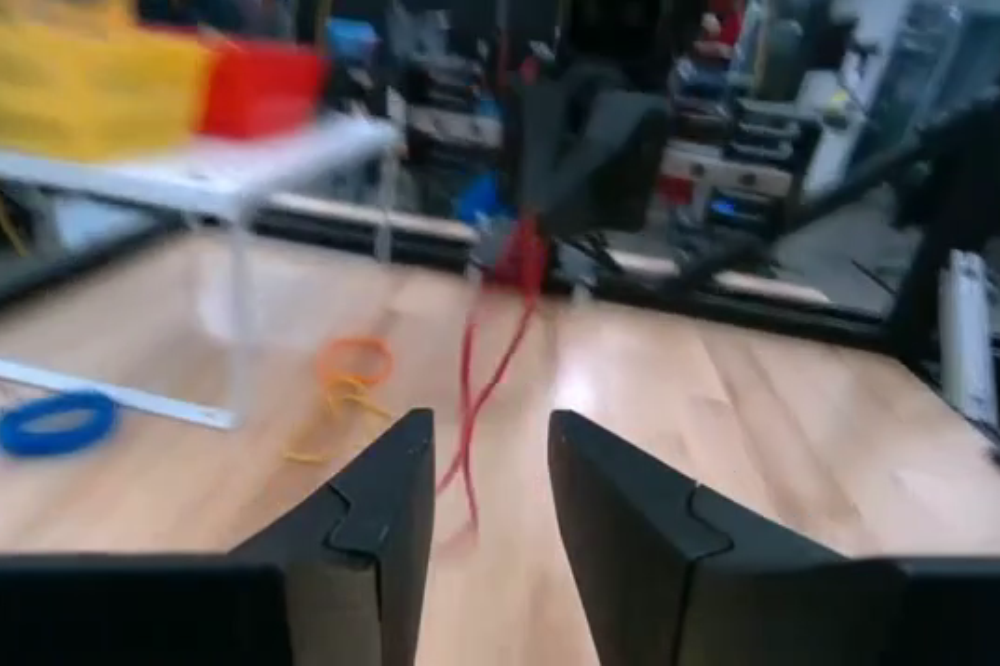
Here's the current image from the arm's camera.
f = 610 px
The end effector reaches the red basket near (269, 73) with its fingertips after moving five inches left, three inches up and thirteen inches forward.
